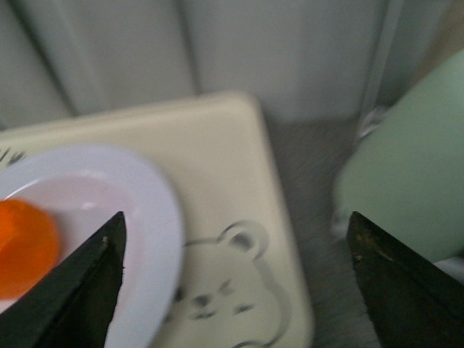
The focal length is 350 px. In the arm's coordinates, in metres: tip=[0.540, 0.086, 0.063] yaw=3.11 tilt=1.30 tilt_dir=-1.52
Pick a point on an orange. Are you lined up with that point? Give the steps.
Orange: pixel (2, 248)
Going straight down, the gripper lands: below the picture
Error right in the picture ~ -0.174 m
Error up in the picture ~ 0.055 m
Picture right, in the arm's axes = (cos(yaw), sin(yaw)) = (cos(3.11), sin(3.11)) = (-1.000, 0.032)
Picture up, in the arm's axes = (-sin(yaw), cos(yaw)) = (-0.032, -1.000)
Move = error right * picture right + error up * picture up = -0.174 * (-1.000, 0.032) + 0.055 * (-0.032, -1.000) = (0.172, -0.061) m
New position = tip + move = (0.540, 0.086) + (0.172, -0.061) = (0.712, 0.025) m
Distance to move = sqrt(0.172**2 + (-0.061)**2) = 0.182 m
Lined up (within 0.02 m)? 0.182 >= 0.02, so no
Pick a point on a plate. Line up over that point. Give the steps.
Plate: pixel (81, 184)
Going straight down, the gripper lands: below the picture
Error right in the picture ~ -0.166 m
Error up in the picture ~ 0.143 m
Picture right, in the arm's axes = (cos(yaw), sin(yaw)) = (cos(3.11), sin(3.11)) = (-1.000, 0.032)
Picture up, in the arm's axes = (-sin(yaw), cos(yaw)) = (-0.032, -1.000)
Move = error right * picture right + error up * picture up = -0.166 * (-1.000, 0.032) + 0.143 * (-0.032, -1.000) = (0.161, -0.148) m
New position = tip + move = (0.540, 0.086) + (0.161, -0.148) = (0.701, -0.062) m
Distance to move = sqrt(0.161**2 + (-0.148)**2) = 0.219 m
Lined up already (within 0.02 m)? 0.219 >= 0.02, so no
